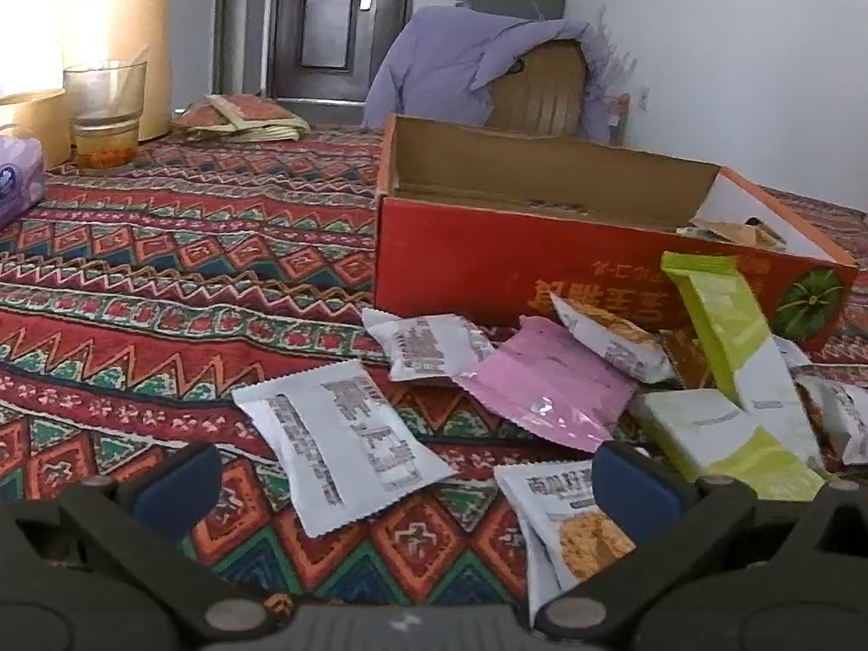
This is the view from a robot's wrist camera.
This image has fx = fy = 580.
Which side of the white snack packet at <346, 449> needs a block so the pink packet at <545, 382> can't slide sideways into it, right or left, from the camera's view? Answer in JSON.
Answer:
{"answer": "right"}
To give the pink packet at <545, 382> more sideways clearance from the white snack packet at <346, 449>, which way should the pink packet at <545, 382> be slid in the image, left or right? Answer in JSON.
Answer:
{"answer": "right"}
